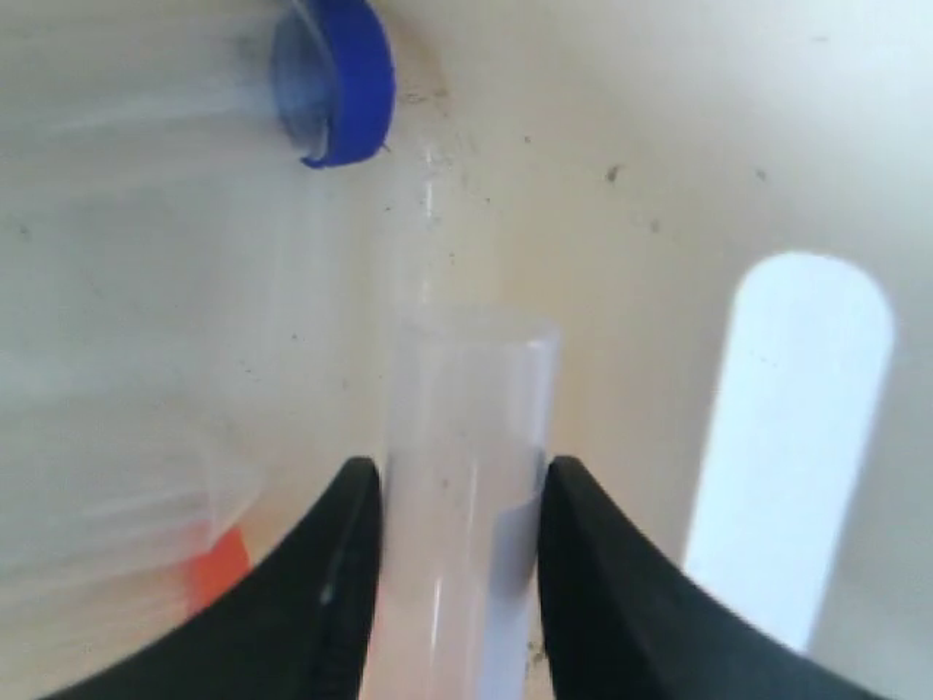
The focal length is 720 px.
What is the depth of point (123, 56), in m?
0.14
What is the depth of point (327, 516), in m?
0.09
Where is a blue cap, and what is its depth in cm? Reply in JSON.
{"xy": [343, 80], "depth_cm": 14.8}
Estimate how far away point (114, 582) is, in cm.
17.1
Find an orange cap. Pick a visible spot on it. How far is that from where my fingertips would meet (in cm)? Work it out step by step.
Where the fingertips would meet: pixel (461, 511), depth ≈ 12.0 cm
Orange cap: pixel (222, 569), depth ≈ 18.0 cm
Ahead = object depth − fingertip depth = 18.0 − 12.0 = 6.0 cm
Right of the fingertips ≈ -5.9 cm
Down from the fingertips ≈ 3.0 cm
Straight-line distance = √(ahead² + right² + down²) = √(6.0² + (-5.9)² + 3.0²) = 8.9 cm
